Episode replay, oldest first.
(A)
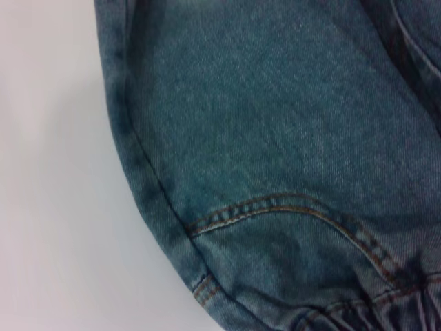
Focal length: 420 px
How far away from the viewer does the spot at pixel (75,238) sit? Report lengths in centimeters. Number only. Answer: 27.9
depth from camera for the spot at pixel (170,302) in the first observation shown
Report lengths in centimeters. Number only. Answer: 25.8
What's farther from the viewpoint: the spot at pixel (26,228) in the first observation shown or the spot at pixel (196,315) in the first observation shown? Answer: spot at pixel (26,228) in the first observation shown
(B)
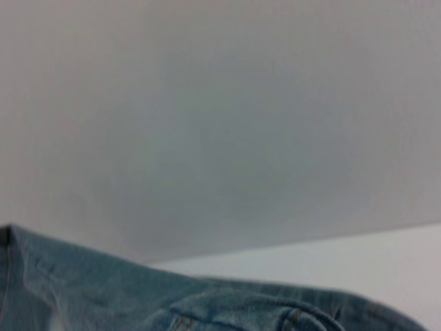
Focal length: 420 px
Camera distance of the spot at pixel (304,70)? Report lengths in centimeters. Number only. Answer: 38.5
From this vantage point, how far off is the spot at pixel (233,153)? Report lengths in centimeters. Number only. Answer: 48.5
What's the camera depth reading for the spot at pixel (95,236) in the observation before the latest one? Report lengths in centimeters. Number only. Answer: 27.6
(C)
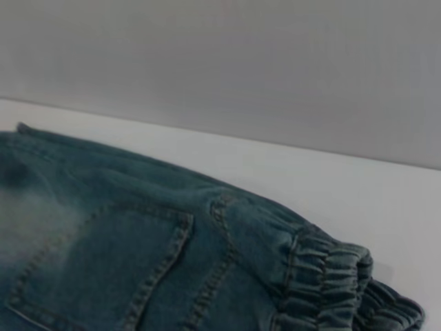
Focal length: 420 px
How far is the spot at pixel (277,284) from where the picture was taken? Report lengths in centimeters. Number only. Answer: 30.3
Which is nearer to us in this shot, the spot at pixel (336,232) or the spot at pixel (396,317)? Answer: spot at pixel (396,317)
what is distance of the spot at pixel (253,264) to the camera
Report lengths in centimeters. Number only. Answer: 31.6
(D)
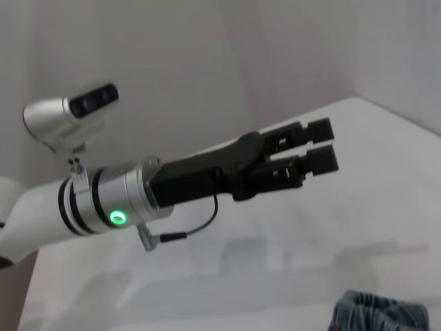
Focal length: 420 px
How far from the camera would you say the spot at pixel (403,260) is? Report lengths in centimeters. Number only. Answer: 43.8
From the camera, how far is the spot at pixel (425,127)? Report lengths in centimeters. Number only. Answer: 64.4
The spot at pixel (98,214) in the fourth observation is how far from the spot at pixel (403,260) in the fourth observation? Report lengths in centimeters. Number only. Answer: 31.0
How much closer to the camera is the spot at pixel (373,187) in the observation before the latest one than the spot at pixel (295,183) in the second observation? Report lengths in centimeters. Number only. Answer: 10.1
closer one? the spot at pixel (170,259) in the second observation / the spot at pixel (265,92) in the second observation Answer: spot at pixel (265,92) in the second observation
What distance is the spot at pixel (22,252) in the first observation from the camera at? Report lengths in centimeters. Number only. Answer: 28.6
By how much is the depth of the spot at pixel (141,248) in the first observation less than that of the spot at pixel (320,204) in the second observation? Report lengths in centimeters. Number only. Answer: 20.5
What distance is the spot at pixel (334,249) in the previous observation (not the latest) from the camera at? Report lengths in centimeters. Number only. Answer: 29.4
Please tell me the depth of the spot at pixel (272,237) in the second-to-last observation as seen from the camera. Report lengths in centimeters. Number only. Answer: 31.3
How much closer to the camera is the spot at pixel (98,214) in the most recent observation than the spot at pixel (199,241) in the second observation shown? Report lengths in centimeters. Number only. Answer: 23.0
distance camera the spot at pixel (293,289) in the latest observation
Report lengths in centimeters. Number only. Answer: 44.4
